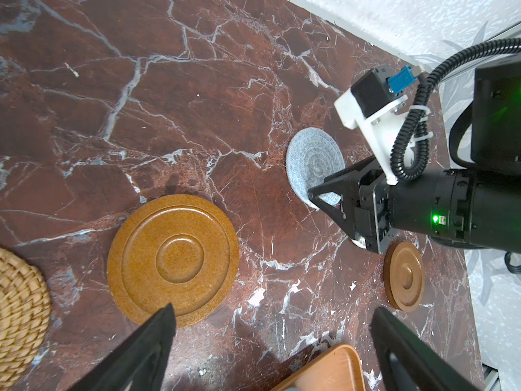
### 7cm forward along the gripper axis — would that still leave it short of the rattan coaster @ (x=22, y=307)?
Nope.

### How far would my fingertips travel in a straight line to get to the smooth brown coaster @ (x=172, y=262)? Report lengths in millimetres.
That's about 136mm.

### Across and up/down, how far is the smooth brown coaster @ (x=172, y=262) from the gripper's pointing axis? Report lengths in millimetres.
Move 87mm left and 51mm down.

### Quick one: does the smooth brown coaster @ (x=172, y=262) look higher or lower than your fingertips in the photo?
The smooth brown coaster @ (x=172, y=262) is higher in the photo.

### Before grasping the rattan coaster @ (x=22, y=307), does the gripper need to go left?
Yep.

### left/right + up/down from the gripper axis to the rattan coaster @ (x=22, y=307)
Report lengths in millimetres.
Move 167mm left and 42mm down.

